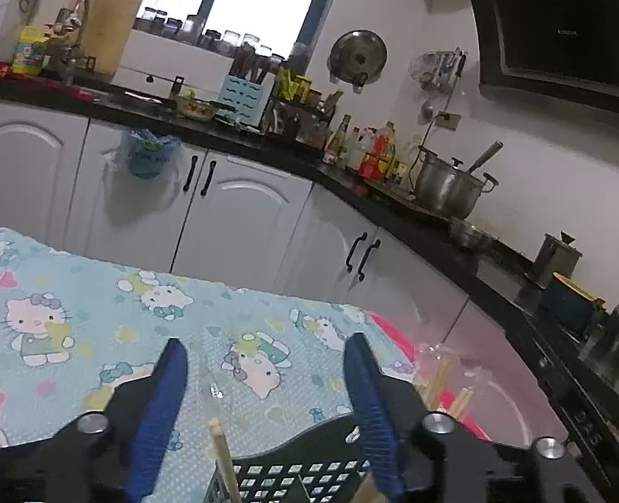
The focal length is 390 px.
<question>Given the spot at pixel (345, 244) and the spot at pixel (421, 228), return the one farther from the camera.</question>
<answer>the spot at pixel (345, 244)</answer>
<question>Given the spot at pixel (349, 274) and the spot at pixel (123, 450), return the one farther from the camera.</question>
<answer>the spot at pixel (349, 274)</answer>
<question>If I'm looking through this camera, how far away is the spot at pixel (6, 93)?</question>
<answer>90.4 centimetres</answer>
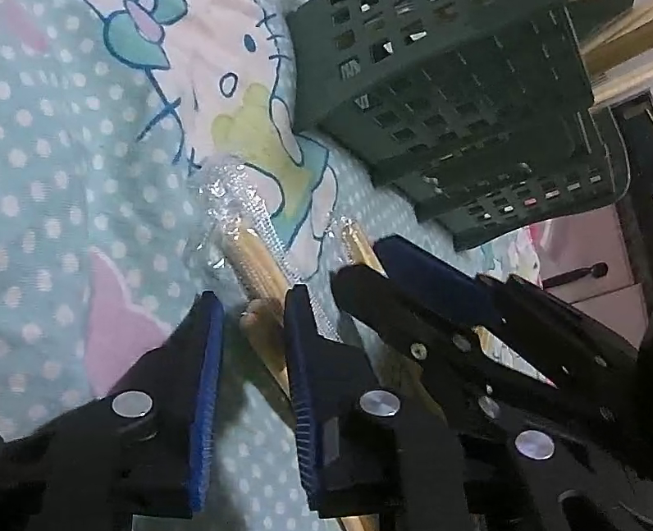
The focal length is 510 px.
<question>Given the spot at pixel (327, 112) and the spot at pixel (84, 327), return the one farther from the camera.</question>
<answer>the spot at pixel (327, 112)</answer>
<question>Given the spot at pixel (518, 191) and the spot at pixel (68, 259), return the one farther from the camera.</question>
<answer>the spot at pixel (518, 191)</answer>
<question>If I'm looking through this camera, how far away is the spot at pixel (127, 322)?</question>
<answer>9.9 centimetres</answer>
